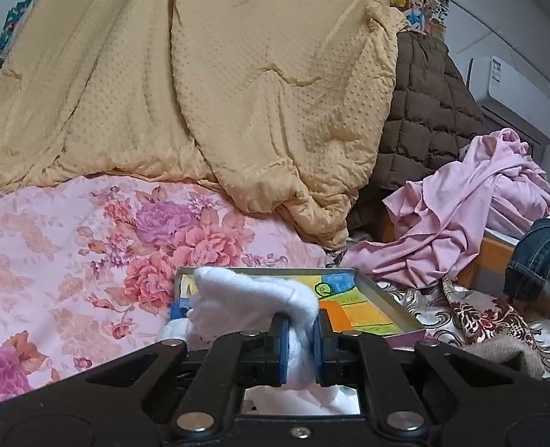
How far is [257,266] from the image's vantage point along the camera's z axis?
70.7cm

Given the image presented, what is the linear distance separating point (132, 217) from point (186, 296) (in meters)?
0.220

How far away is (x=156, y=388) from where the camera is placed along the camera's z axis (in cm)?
7.3

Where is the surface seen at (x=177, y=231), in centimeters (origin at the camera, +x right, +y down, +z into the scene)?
(-19.2, 1.6, 68.9)

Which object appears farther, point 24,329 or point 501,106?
point 501,106

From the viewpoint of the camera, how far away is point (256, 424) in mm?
60

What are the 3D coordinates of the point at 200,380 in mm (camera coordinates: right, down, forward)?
(-18, 36, 75)

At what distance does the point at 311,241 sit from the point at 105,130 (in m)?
0.562

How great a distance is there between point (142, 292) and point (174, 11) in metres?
0.841

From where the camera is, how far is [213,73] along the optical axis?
0.964 m

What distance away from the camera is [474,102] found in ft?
3.325

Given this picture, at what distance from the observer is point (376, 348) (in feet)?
0.305

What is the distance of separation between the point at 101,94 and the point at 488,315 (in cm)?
94.3

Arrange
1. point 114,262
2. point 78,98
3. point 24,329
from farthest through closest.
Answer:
point 78,98 > point 114,262 > point 24,329

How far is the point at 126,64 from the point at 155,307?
26.27 inches

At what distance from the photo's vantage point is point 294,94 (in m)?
1.038

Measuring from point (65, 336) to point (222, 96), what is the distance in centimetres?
77.8

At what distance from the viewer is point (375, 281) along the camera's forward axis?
68.1 centimetres

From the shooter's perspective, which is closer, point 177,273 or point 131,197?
point 177,273

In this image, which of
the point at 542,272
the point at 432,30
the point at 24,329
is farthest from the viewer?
the point at 432,30

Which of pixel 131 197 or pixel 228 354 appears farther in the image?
pixel 131 197

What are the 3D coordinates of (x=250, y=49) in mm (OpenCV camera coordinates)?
(-83, -545, 1027)

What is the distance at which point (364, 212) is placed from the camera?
36.61 inches
